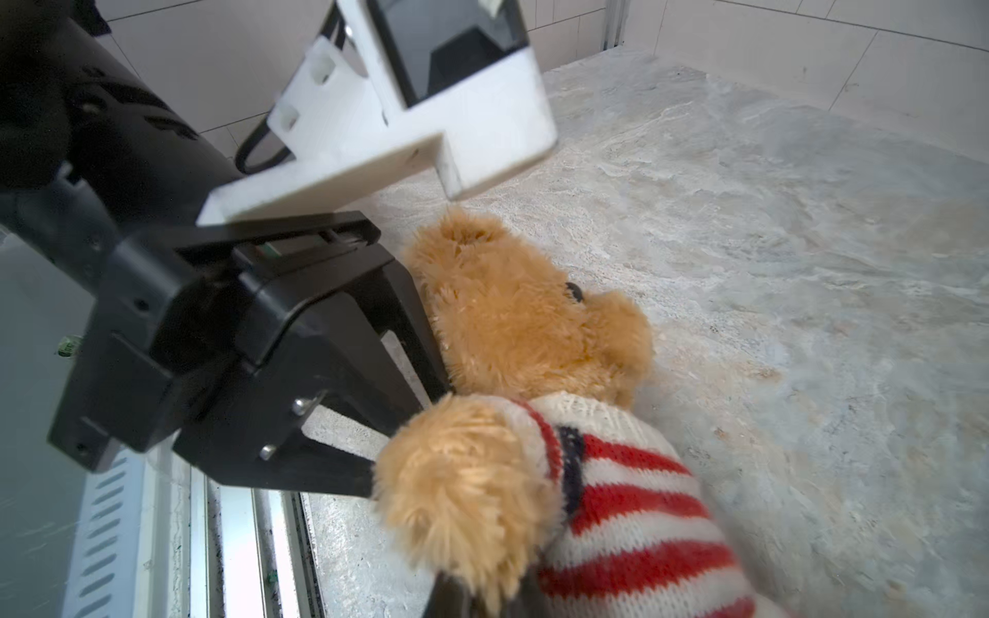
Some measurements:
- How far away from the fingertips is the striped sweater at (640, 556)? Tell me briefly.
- I estimate 43mm.
